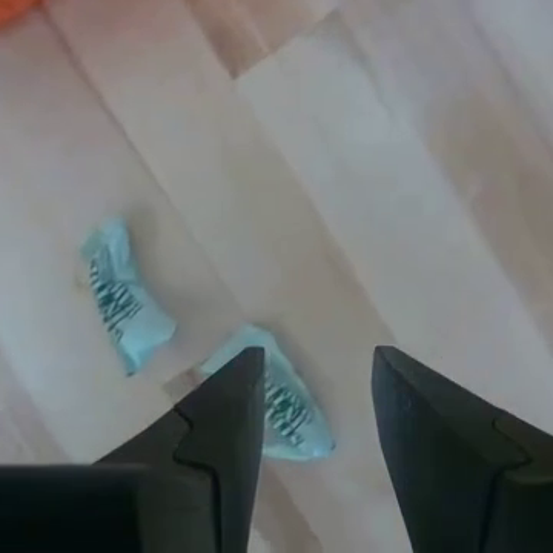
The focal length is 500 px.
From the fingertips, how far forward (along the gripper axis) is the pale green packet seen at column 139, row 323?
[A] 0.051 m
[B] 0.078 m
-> [B]
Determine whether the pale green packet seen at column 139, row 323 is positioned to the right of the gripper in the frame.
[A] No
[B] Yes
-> [A]
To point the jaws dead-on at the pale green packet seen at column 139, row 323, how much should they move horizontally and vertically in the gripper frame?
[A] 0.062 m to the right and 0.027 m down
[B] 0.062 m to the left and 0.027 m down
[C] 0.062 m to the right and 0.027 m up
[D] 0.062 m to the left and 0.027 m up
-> [B]
